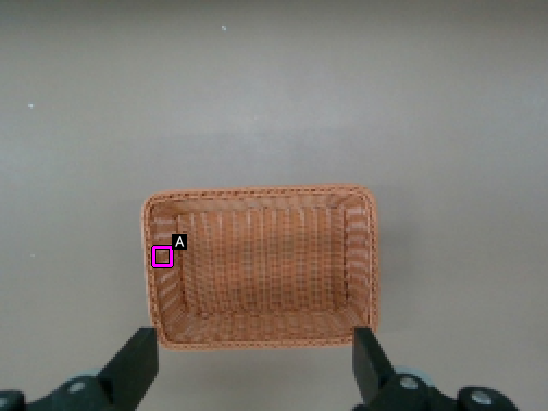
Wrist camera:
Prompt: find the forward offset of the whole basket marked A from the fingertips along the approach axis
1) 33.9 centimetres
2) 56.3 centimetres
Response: 1

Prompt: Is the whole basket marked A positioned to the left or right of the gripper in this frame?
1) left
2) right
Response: 1

